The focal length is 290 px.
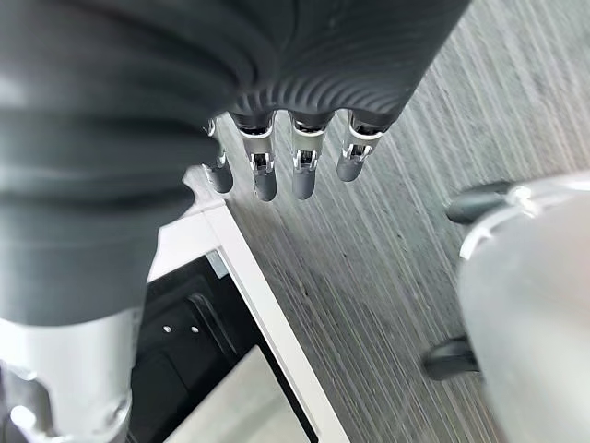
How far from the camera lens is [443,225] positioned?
1.963ft

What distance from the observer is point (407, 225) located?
0.625m

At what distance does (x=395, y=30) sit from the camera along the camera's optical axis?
0.062 meters

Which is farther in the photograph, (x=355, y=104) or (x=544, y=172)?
(x=544, y=172)

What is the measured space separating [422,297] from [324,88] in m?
0.685

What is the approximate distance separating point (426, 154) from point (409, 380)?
55.4cm

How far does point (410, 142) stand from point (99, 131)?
0.627 metres

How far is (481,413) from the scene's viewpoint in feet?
2.253

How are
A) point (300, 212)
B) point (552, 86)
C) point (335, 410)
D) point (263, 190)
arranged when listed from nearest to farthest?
point (263, 190) < point (552, 86) < point (300, 212) < point (335, 410)

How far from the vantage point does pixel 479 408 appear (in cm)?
68.6

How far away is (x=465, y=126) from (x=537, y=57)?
14.4 cm

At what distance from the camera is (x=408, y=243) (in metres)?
0.635

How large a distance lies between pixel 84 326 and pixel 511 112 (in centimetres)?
67.8

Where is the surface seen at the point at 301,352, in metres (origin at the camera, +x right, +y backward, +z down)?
(0.061, -0.786, 0.307)

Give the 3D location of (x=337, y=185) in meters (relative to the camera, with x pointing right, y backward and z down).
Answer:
(0.132, -0.654, -0.119)

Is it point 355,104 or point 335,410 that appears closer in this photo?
point 355,104

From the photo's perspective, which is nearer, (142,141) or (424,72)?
(142,141)

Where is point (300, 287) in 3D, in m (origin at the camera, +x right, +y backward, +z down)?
(0.056, -0.783, 0.134)

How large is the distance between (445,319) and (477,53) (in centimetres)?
52.9

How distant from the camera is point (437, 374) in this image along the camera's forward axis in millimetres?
687

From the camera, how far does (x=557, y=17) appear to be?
17.63 inches

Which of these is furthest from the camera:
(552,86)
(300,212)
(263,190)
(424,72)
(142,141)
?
(300,212)

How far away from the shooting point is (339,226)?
26.89 inches
